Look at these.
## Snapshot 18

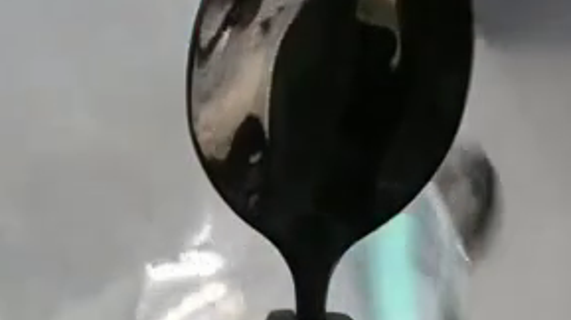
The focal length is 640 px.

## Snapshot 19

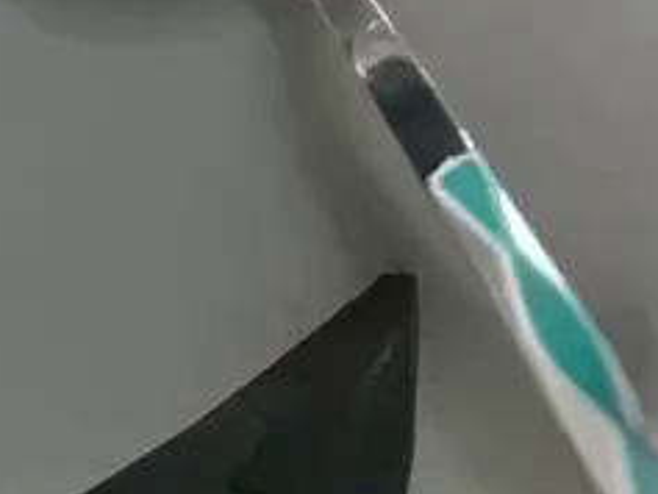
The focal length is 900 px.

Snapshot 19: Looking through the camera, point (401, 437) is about 9.1 cm away.
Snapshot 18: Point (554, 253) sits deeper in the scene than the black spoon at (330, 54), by 19.7 cm.
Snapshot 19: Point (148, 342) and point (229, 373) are 0.9 cm apart.
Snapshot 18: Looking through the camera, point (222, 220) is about 23.7 cm away.
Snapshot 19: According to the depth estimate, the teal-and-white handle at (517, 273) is 9.8 cm from the camera.
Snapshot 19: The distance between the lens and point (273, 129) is 9.8 cm.
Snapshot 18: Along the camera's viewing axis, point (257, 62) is 9.3 cm out.
